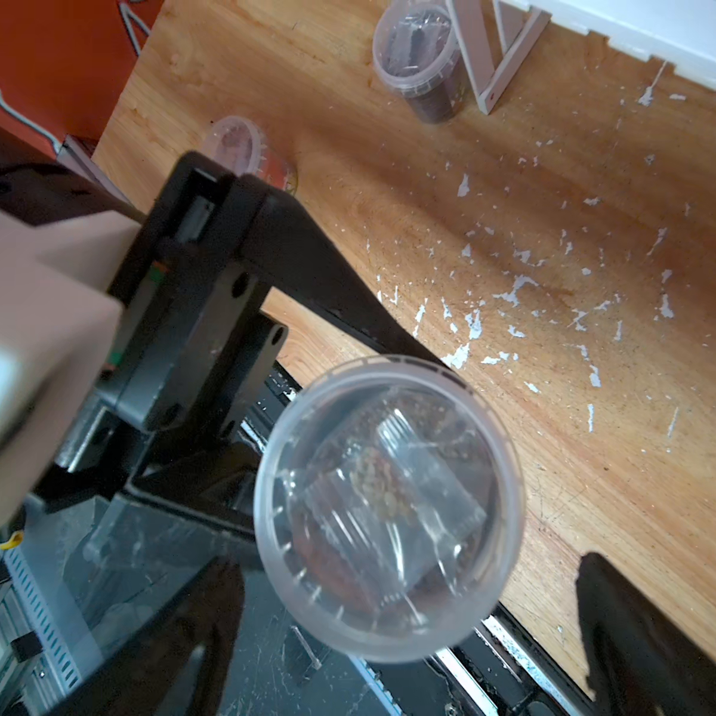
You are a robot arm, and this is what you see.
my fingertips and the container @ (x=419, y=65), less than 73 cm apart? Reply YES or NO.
YES
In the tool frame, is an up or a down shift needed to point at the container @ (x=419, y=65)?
up
